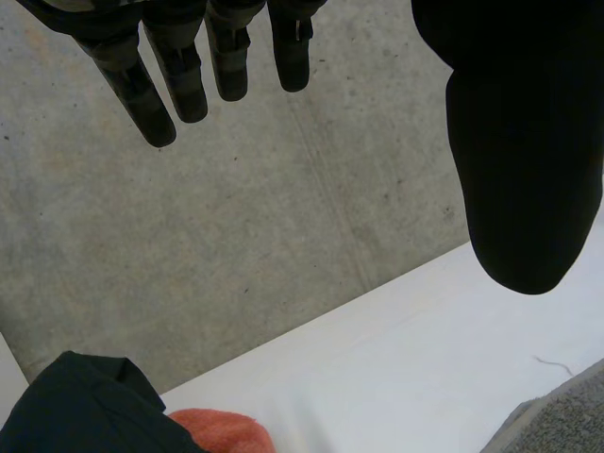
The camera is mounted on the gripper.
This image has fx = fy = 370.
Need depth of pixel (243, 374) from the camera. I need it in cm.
about 55.1 cm
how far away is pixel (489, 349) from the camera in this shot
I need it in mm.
about 365 mm
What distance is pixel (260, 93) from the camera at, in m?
about 0.634 m
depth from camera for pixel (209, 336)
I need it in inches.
about 24.7 in
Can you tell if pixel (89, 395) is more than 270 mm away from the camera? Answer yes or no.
yes
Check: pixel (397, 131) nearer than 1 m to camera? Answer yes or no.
yes
